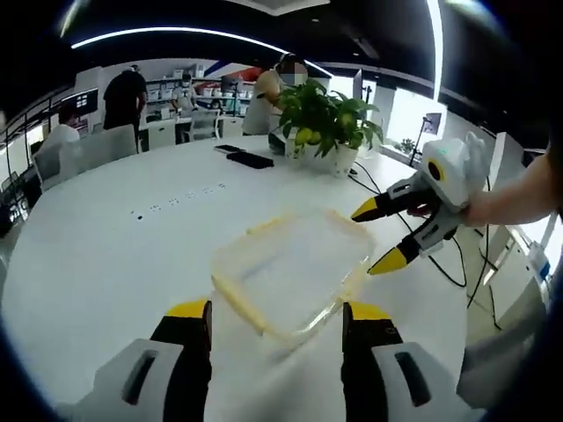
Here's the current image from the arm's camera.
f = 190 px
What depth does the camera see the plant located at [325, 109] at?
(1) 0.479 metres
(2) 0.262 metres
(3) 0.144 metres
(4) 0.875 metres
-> 1
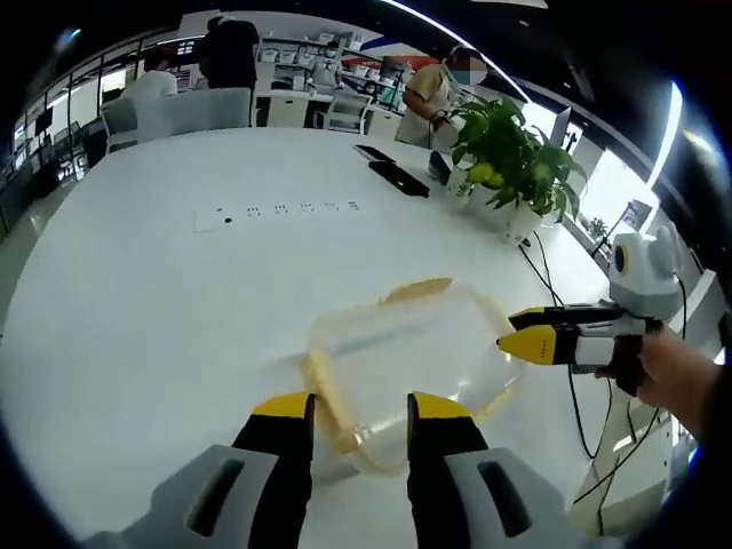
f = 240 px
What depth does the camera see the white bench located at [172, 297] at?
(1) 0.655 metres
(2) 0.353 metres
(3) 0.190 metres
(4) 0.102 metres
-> 3
